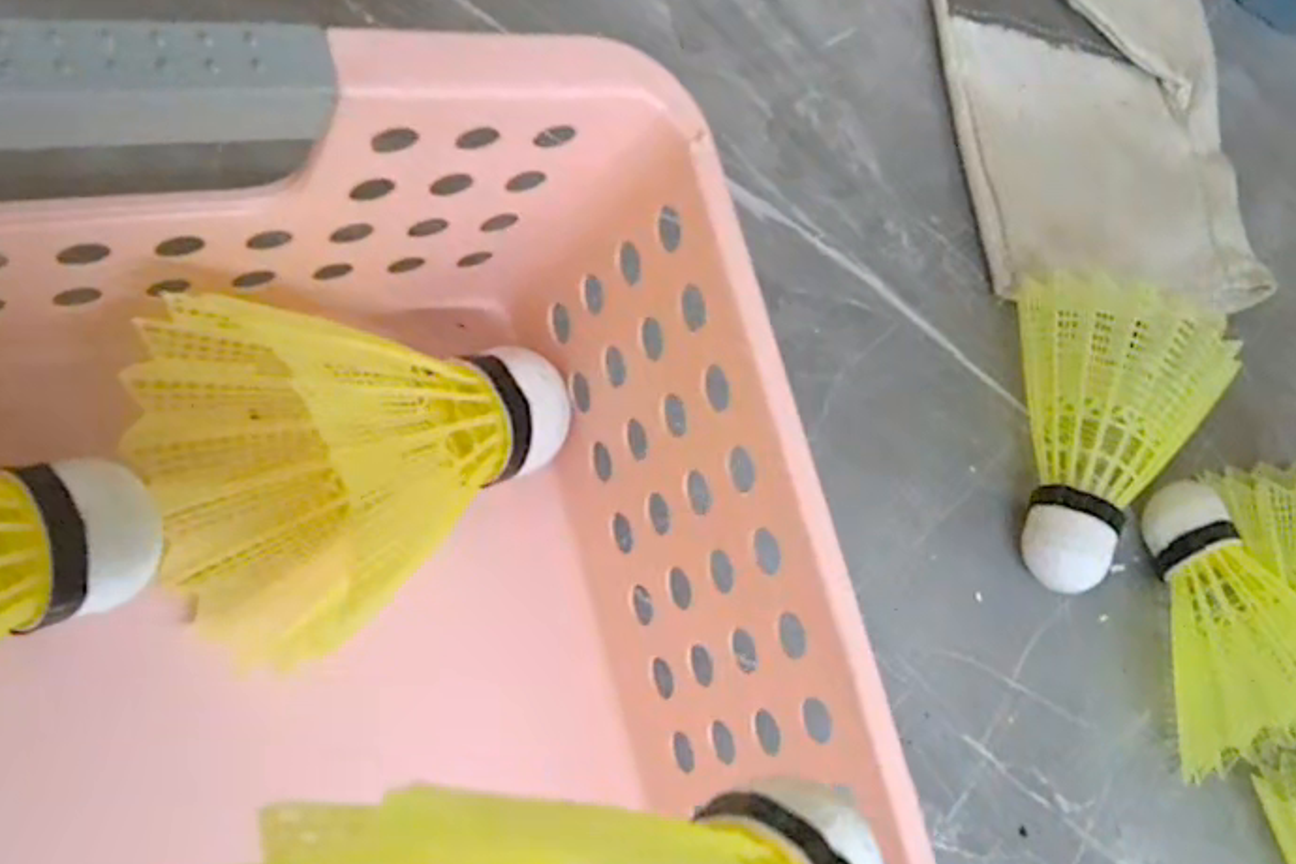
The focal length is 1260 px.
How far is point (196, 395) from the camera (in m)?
0.23
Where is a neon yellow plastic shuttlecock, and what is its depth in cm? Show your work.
Pixel: (318, 447)
Edges: (299, 661), (360, 329)
Size in pixels = sqrt((360 - 299)**2 + (661 - 329)**2) = 338 px
Actual size ~ 5.6 cm
Distance = focal length * actual size / size in pixels = 1260 * 5.6 / 338 = 20.9 cm
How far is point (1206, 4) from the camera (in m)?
0.49
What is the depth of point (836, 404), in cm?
33.8
